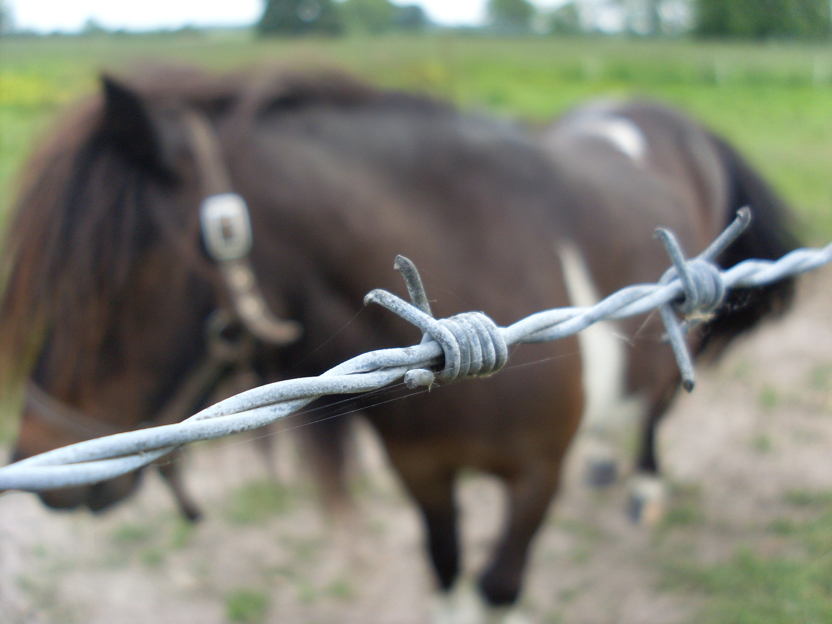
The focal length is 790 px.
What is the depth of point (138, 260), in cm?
66.7
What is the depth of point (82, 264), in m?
0.651
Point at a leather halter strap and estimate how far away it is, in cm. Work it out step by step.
Pixel: (231, 237)
Endpoints: (190, 111), (270, 344)
Apparent size = sqrt((270 - 190)^2 + (344 - 111)^2) = 246 px
Real size ≈ 21.1 cm
Depth = focal length * real size / apparent size = 790 * 21.1 / 246 = 67.8 cm
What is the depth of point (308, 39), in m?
0.830
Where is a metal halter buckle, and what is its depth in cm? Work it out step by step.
Pixel: (225, 226)
Endpoints: (221, 195), (231, 259)
Apparent size = sqrt((231 - 221)^2 + (259 - 195)^2) = 65 px
Real size ≈ 5.5 cm
Depth = focal length * real size / apparent size = 790 * 5.5 / 65 = 66.8 cm
